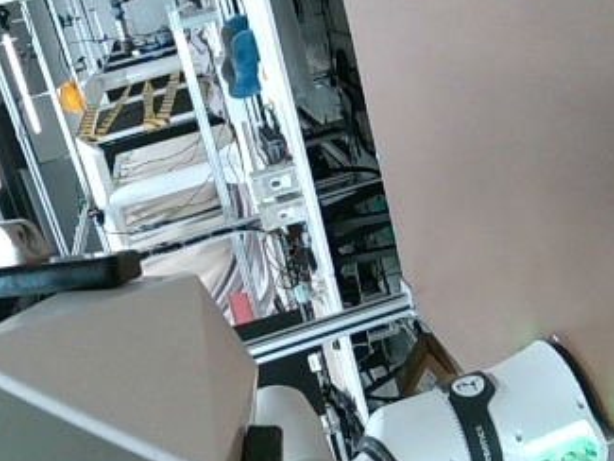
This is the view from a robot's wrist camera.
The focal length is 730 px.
If I'm looking through this camera, how far away is the spot at pixel <380, 95>? Use cm. -> 137.7 centimeters, roughly.
How far off is the spot at pixel <454, 91> from whoever took this picture? Use cm. -> 100.4 centimeters or so.
I'd like to know which is nearer the camera: the spot at pixel <85, 350> or the spot at pixel <475, 212>. -> the spot at pixel <85, 350>
Please tell me the depth of the spot at pixel <125, 308> as seen from the camera. Use cm. -> Around 17.3 centimeters.
Depth comparison between the spot at pixel <14, 263> and the spot at pixel <388, 53>: which is farther? -> I'd go with the spot at pixel <388, 53>.
Next, the distance between the spot at pixel <125, 308> and the spot at pixel <388, 53>. Use cm. -> They're about 114.2 centimeters apart.
